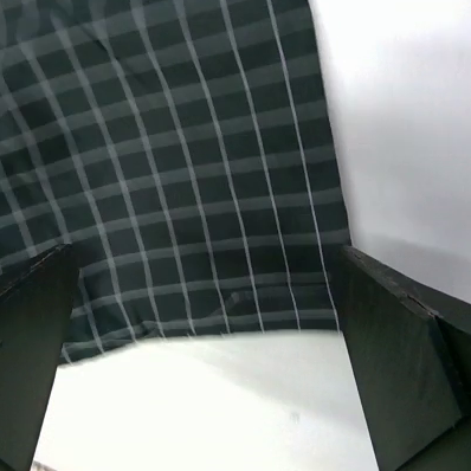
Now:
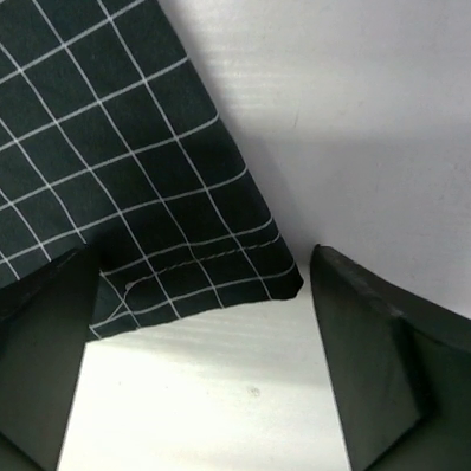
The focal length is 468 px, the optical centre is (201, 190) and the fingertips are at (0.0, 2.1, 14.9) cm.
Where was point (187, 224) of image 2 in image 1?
[292, 257]
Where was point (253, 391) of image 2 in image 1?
[294, 417]
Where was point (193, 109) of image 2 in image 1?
[327, 176]
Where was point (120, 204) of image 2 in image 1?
[247, 232]
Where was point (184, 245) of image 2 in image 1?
[284, 273]
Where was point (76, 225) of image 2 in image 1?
[209, 239]
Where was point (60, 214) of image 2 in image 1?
[199, 228]
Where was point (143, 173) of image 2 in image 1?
[274, 214]
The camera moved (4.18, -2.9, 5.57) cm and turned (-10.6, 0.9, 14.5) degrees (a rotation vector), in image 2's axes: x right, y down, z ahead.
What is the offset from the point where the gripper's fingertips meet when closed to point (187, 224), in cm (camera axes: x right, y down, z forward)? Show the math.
In image 1: (292, 257)
Lens distortion: small
Without the rotation = (292, 257) rotated by (10.6, -0.9, -14.5) degrees = (287, 147)
Parallax in x = 287 - 187 = 100 px
Pixels from centre = 287 - 201 = 86 px
Depth = (focal length * move right - pixels from centre * move ahead) / parallax = (468 * 4.18 - 86 * 5.57) / 100 = (1956.24 - 479.02) / 100 = 1477.22 / 100 = 14.8 cm
Right of the camera = (x - centre x) * depth / focal length = (187 - 201) * 14.8 / 468 = -0.4 cm
Down from the camera = (y - centre y) * depth / focal length = (224 - 190) * 14.8 / 468 = 1.1 cm
Offset = (right, down, depth) - fingertips = (-0.4, 1.1, 14.8) - (0.0, 2.1, 14.9) = (-0.4, -1.0, -0.1) cm
Is that point where the fingertips would close? maybe
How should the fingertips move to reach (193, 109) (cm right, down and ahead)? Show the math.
In image 1: (327, 176)
Lens distortion: small
Without the rotation = (327, 176) rotated by (10.6, -0.9, -14.5) degrees = (304, 58)
Parallax in x = 304 - 193 = 111 px
Pixels from centre = 304 - 201 = 103 px
Depth = (focal length * move right - pixels from centre * move ahead) / parallax = (468 * 4.18 - 103 * 5.57) / 111 = (1956.24 - 573.71) / 111 = 1382.53 / 111 = 12.5 cm
Right of the camera = (x - centre x) * depth / focal length = (193 - 201) * 12.5 / 468 = -0.2 cm
Down from the camera = (y - centre y) * depth / focal length = (109 - 190) * 12.5 / 468 = -2.2 cm
Offset = (right, down, depth) - fingertips = (-0.2, -2.2, 12.5) - (0.0, 2.1, 14.9) = (-0.2, -4.3, -2.4) cm
Is that point where the fingertips would close? no
